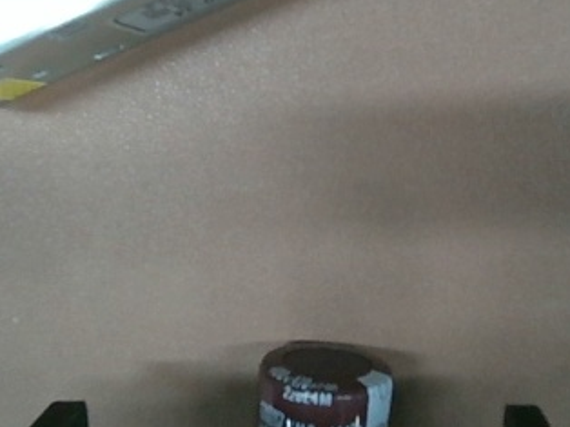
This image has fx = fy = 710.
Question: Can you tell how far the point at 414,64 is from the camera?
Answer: around 161 millimetres

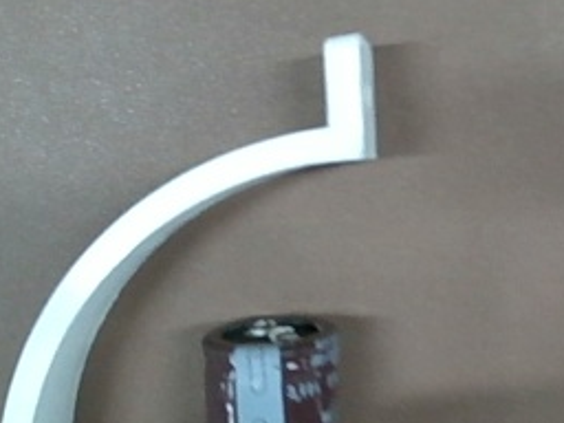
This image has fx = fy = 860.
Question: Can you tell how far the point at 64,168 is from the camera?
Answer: around 209 millimetres

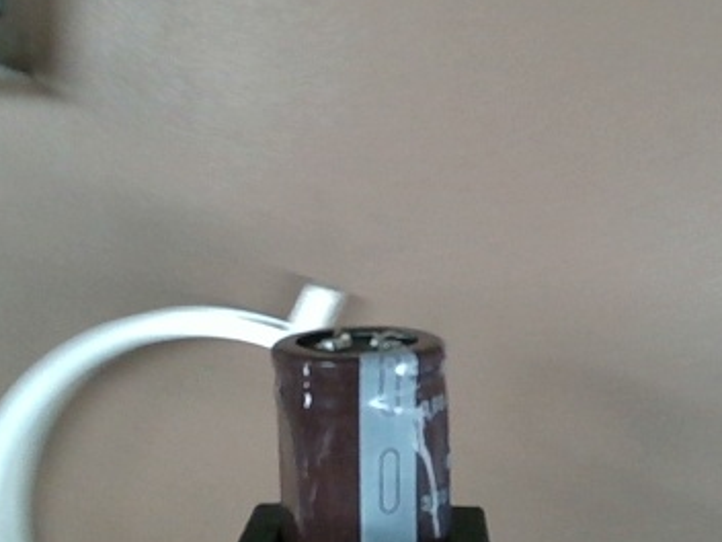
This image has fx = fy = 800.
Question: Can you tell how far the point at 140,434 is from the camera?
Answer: around 298 millimetres

